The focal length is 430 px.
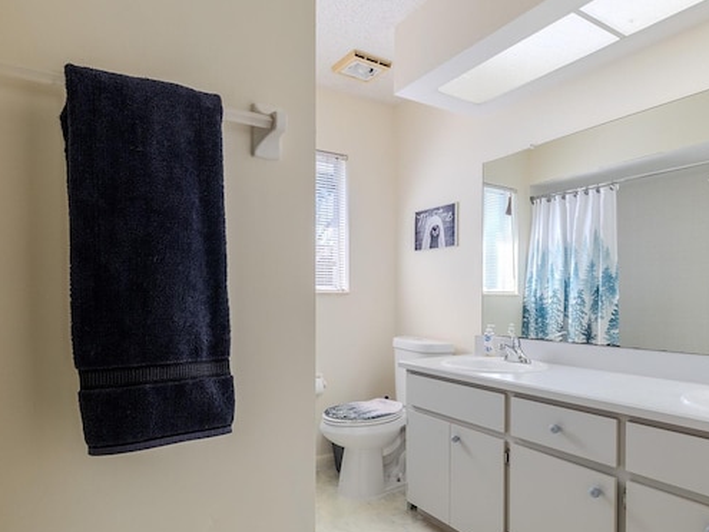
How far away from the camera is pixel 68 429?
2.38 feet

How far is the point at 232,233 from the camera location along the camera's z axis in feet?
2.90

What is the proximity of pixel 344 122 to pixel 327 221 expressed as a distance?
0.70 metres

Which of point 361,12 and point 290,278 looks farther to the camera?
point 361,12

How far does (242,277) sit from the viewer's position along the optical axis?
891mm

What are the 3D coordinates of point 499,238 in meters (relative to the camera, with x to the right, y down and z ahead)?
(0.84, -0.16, 2.51)

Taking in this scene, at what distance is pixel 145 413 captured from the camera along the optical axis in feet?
2.20

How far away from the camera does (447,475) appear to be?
6.56 feet

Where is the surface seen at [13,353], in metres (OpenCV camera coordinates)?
(-0.54, 0.14, 0.69)

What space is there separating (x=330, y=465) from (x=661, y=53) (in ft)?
9.16

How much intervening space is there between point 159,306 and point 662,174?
203 cm

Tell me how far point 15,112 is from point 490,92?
2.06 metres

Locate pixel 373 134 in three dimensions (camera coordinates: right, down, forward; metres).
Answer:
(0.14, -0.95, 3.15)

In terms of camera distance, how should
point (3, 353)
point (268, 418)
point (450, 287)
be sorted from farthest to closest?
point (450, 287), point (268, 418), point (3, 353)

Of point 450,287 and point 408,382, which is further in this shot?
point 450,287

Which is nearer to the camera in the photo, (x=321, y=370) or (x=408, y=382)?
(x=408, y=382)

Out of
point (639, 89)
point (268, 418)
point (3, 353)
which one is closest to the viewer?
point (3, 353)

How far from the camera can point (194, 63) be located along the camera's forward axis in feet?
2.84

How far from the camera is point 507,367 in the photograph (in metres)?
2.08

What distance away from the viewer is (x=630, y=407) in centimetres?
133

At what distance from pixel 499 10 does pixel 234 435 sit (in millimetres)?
1778

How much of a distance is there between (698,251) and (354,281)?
6.19 ft

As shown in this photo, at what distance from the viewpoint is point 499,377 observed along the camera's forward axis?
1778 mm
